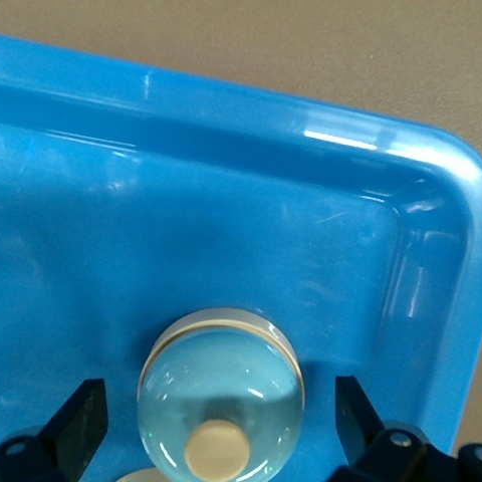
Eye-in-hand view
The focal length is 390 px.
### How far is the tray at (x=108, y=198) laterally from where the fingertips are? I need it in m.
The side-to-side move that centers the gripper on the tray at (x=108, y=198) is 0.042m left.

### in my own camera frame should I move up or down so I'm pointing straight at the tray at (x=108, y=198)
To line up on the tray at (x=108, y=198), the camera view shows the gripper should go up.

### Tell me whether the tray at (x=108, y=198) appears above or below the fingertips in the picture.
The tray at (x=108, y=198) appears above the fingertips in the picture.

